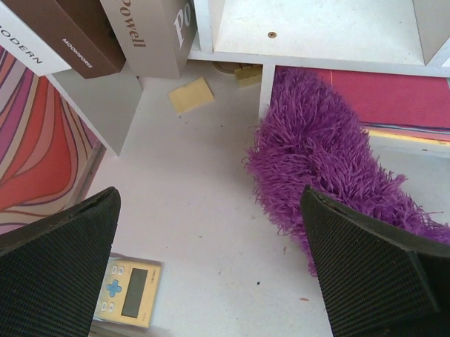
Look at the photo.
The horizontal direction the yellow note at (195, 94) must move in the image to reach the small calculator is left.
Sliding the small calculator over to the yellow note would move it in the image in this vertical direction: up.
